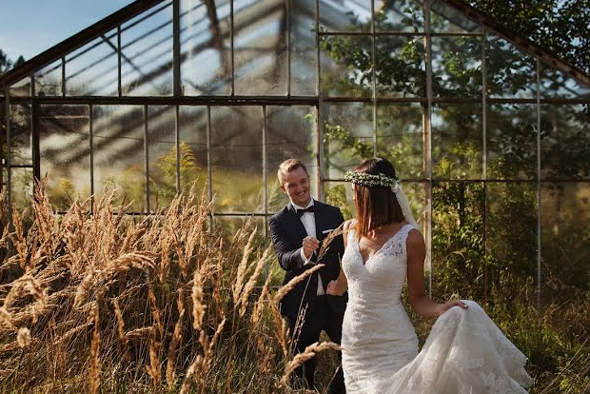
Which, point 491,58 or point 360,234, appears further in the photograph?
point 491,58

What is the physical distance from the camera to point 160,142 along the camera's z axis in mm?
6626

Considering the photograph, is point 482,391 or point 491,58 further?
point 491,58

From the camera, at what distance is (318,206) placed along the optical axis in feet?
14.1

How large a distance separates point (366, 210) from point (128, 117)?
403cm

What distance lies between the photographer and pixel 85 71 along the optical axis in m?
6.52

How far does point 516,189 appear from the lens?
6.79 m

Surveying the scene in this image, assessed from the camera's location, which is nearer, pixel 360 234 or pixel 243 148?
pixel 360 234

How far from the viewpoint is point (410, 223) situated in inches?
132

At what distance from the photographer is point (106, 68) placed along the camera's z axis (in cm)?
655

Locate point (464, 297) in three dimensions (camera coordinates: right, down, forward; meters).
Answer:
(1.68, 1.00, 6.59)

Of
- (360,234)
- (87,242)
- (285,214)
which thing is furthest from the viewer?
(285,214)

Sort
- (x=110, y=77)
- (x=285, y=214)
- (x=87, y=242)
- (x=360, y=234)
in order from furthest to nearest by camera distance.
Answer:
(x=110, y=77), (x=285, y=214), (x=360, y=234), (x=87, y=242)

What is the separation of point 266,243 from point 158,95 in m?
1.86

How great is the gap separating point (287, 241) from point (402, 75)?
3.22 m

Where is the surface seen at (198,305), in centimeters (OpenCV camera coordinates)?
(-27, 30, 181)

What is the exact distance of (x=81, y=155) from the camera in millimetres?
6568

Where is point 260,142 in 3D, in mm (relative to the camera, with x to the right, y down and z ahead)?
(-357, -561, 6698)

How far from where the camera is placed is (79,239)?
2788 mm

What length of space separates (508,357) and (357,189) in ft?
3.46

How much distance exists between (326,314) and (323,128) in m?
2.97

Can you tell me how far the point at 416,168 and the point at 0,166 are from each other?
4217mm

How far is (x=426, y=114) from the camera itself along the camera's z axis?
6791mm
